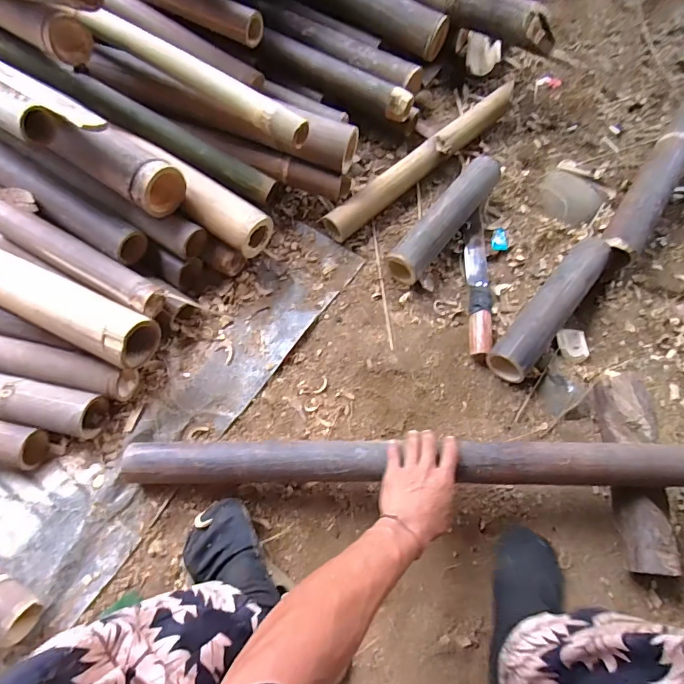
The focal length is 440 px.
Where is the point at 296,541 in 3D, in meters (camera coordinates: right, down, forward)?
(-0.067, 0.295, 0.643)

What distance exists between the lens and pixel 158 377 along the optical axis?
71.7 centimetres

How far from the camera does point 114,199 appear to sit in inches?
29.01

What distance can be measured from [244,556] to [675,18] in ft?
4.859

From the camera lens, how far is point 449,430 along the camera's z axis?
69.5 centimetres

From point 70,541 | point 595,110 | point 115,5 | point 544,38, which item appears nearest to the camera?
point 70,541

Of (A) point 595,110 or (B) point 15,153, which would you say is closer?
(B) point 15,153

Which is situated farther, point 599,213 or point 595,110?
point 595,110

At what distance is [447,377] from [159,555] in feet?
1.698

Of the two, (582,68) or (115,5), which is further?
(582,68)

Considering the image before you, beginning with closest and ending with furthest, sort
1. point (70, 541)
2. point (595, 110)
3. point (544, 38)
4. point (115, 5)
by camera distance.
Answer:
point (70, 541)
point (115, 5)
point (544, 38)
point (595, 110)

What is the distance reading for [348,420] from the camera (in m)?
0.708

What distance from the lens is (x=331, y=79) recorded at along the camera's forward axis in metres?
0.851

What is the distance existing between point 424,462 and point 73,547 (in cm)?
50.8

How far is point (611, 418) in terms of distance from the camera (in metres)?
0.647

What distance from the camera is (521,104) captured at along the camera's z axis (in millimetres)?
975

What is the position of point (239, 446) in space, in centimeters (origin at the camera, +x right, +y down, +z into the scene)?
(-14.6, 14.8, 61.9)

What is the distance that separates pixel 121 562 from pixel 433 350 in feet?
1.874

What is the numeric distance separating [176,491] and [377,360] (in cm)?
37.5

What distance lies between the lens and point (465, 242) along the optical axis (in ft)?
2.708

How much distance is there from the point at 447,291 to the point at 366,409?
26.5 centimetres

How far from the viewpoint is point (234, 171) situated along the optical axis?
78.0 centimetres

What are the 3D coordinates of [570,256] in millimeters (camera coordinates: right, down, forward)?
(403, -151, 768)
